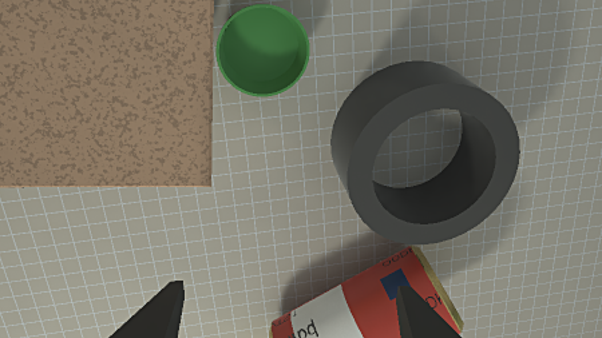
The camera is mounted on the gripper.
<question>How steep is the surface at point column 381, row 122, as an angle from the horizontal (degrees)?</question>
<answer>Roughly 1°.</answer>
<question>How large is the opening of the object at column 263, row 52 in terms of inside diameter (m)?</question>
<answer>Roughly 0.05 m.</answer>
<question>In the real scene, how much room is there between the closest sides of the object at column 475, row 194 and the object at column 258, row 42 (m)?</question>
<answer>Roughly 0.04 m.</answer>
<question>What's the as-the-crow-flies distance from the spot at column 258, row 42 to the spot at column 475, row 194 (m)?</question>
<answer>Roughly 0.16 m.</answer>
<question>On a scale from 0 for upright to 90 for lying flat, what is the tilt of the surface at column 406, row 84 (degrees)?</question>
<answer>Roughly 1°.</answer>
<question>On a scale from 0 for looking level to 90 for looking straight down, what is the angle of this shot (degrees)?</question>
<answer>Roughly 62°.</answer>
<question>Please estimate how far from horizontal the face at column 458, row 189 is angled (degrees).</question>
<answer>Roughly 90°.</answer>
